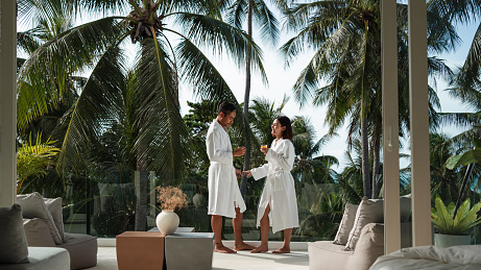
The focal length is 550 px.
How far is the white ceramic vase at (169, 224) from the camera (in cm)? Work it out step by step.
Edge pixels: (166, 209), (166, 235)
Real size ≈ 22.0 cm
Apparent size = 235 - 209 = 26 px
Distance = focal length × real size / apparent size = 550 × 22.0 / 26 = 465.4 cm
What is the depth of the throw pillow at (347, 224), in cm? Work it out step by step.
Edge pixels: (352, 204), (339, 244)
Real size ≈ 37.2 cm
Apparent size = √((352 - 339)² + (244 - 204)²) = 42 px
Distance = focal length × real size / apparent size = 550 × 37.2 / 42 = 487.1 cm
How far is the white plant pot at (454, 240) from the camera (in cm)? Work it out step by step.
Edge pixels: (433, 239), (470, 241)
Real size ≈ 23.9 cm
Apparent size = √((470 - 433)² + (241 - 239)²) = 37 px
Distance = focal length × real size / apparent size = 550 × 23.9 / 37 = 355.3 cm
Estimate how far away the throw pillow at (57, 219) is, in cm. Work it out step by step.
Edge pixels: (59, 197), (62, 239)
Real size ≈ 39.6 cm
Apparent size = √((62 - 59)² + (239 - 197)²) = 42 px
Distance = focal length × real size / apparent size = 550 × 39.6 / 42 = 518.6 cm
